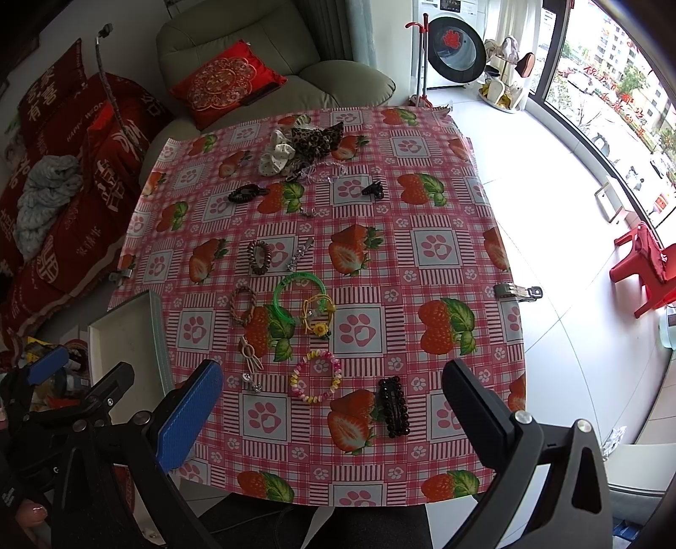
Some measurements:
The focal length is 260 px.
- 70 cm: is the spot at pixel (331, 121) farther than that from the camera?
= No
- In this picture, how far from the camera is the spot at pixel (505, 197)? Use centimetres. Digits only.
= 105.8
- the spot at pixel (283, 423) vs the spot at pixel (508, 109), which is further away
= spot at pixel (508, 109)
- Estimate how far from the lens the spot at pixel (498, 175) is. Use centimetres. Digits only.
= 111.3
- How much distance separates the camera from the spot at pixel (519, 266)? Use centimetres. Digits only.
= 93.0
